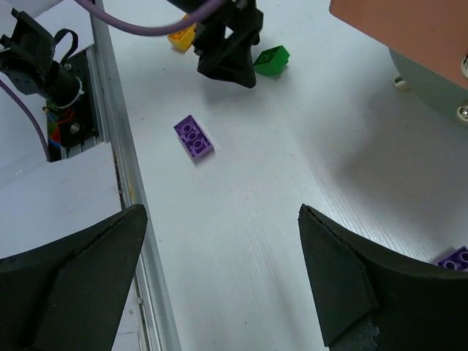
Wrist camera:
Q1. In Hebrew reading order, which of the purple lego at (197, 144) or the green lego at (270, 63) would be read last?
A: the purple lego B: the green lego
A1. A

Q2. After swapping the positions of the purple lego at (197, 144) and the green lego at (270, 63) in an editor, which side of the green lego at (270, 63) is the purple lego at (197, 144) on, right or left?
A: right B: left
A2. A

